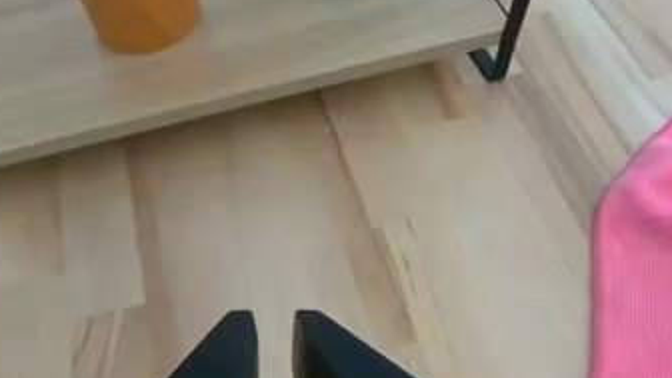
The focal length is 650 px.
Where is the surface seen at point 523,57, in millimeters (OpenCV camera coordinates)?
(124, -89, 476)

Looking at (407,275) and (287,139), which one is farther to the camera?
(287,139)

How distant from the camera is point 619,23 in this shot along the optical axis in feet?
1.630

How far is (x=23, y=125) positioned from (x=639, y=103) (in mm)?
389

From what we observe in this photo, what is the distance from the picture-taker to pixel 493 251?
38.6cm

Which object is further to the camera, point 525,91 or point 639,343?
point 525,91

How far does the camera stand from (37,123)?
0.377m

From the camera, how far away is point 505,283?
1.226 feet

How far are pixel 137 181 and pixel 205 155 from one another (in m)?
0.048

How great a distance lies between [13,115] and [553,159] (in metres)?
0.336

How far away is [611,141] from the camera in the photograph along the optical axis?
434 mm

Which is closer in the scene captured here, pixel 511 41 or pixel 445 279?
pixel 445 279

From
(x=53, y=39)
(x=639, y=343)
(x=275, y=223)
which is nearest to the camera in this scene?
(x=639, y=343)

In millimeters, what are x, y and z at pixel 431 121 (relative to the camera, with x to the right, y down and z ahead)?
(59, -44, 441)

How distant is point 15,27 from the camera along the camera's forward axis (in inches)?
16.94

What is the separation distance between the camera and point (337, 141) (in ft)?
1.408

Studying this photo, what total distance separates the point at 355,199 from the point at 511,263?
9.5cm

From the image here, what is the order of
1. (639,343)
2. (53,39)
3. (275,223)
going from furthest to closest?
(53,39) > (275,223) > (639,343)

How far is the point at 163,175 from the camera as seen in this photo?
411 millimetres

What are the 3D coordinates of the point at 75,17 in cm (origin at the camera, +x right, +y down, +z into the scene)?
(-18.3, -12.1, 43.6)

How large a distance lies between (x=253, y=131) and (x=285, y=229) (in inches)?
3.19

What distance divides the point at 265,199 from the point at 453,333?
5.31 inches

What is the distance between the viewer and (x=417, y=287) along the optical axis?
0.370 metres
